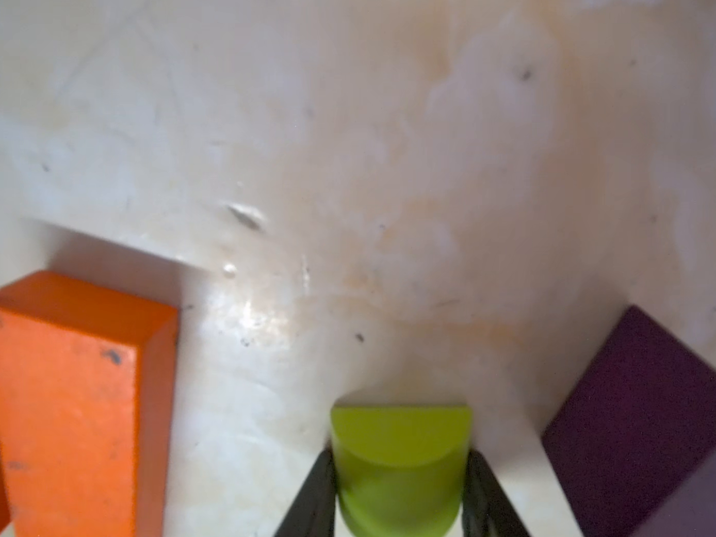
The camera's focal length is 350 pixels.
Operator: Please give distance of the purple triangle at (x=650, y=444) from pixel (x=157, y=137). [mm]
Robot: Roughly 109mm in a straight line.
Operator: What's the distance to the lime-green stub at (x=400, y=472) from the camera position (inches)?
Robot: 3.1in, roughly.
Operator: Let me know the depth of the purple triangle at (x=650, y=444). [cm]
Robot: The depth is 6.2cm.
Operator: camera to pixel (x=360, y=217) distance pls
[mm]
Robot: Roughly 72mm.
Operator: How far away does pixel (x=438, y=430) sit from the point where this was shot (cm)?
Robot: It's about 8.3cm away.
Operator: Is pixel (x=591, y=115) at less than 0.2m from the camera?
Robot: yes
